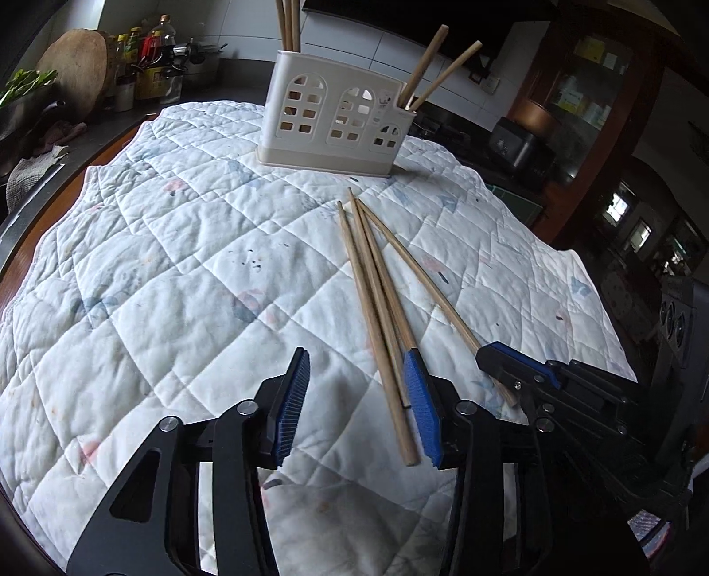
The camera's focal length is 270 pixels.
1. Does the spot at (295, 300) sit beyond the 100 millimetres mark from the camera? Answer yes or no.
yes
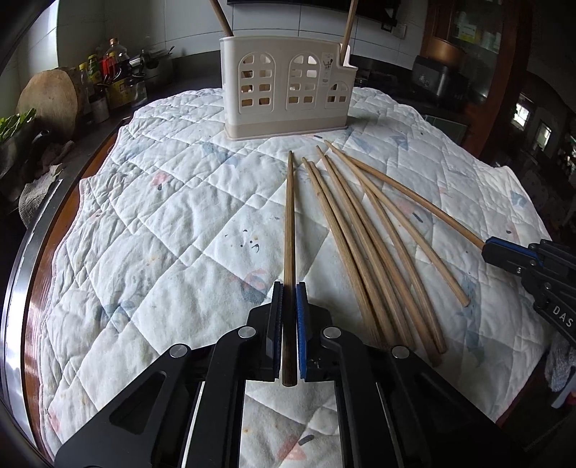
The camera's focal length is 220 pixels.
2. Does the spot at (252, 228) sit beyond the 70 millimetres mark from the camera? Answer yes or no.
yes
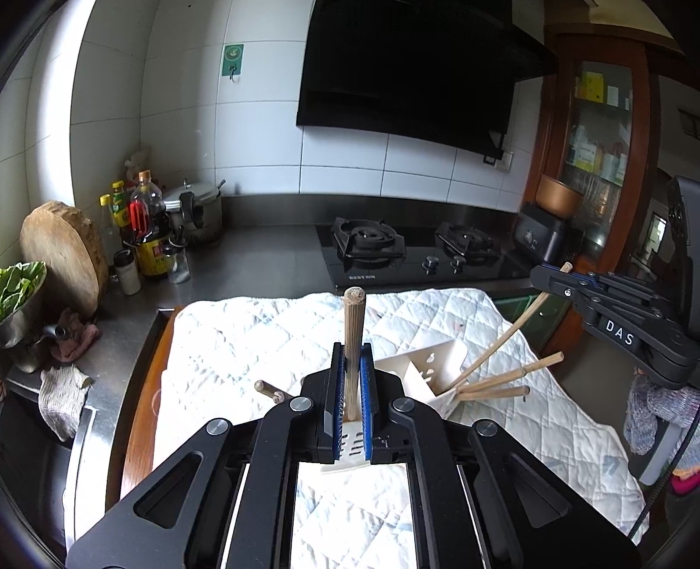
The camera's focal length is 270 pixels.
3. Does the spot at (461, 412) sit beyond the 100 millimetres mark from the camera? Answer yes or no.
yes
